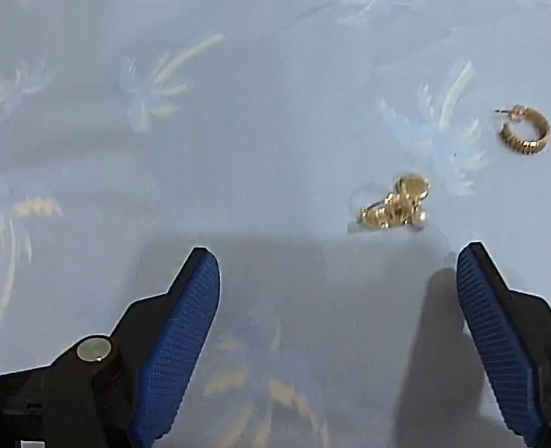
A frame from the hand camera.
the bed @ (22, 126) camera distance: 7 inches
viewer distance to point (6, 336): 5 inches
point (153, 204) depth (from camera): 6 inches
